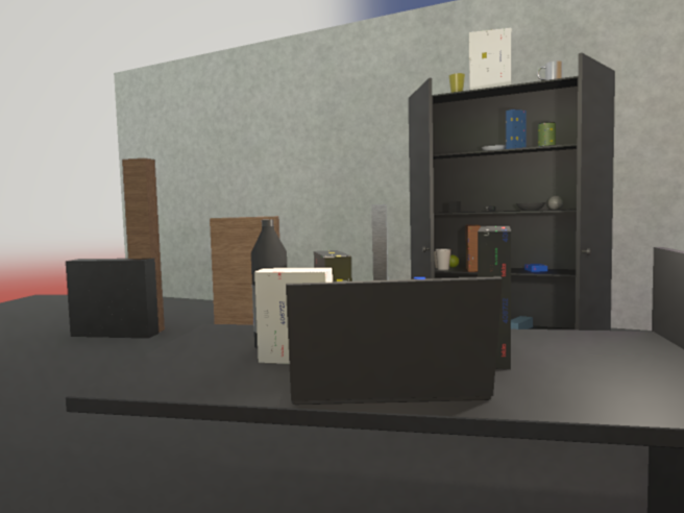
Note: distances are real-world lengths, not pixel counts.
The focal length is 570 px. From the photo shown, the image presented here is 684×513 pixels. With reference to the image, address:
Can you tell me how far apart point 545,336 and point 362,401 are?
2.186 ft

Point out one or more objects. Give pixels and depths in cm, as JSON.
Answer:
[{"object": "laptop", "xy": [393, 340], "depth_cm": 94.8}]

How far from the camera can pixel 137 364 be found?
1.242m

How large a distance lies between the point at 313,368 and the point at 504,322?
42.8cm

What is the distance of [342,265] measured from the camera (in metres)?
1.292

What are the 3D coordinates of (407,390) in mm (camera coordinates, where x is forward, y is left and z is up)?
(978, -110, -228)

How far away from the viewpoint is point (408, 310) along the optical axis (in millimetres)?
933

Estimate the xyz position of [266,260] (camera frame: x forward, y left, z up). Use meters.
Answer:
(1.331, 0.179, -0.009)

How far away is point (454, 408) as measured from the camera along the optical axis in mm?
956

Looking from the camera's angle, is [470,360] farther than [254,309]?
No

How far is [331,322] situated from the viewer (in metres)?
0.932

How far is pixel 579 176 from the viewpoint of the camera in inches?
87.22

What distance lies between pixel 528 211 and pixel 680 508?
161.3cm

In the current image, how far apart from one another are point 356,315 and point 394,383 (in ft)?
0.466

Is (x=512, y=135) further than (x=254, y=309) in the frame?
Yes

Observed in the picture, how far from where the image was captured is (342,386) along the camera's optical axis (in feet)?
3.179

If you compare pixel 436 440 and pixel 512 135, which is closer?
pixel 436 440

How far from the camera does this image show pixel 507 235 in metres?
1.146
